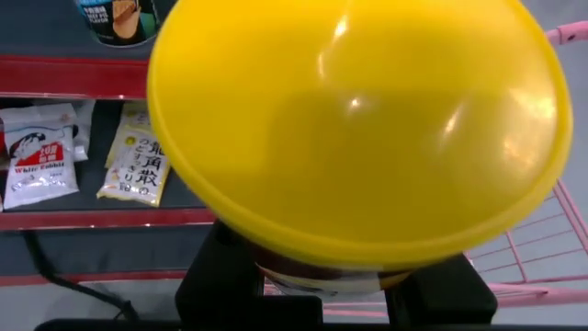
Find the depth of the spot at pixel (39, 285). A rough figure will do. Approximately 98 cm.
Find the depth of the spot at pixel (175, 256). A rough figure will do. Approximately 100 cm.
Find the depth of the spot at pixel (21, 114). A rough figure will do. Approximately 66 cm.
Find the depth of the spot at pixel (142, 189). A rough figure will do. Approximately 65 cm.
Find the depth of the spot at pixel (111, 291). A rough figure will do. Approximately 101 cm.
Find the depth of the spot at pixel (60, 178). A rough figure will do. Approximately 64 cm.
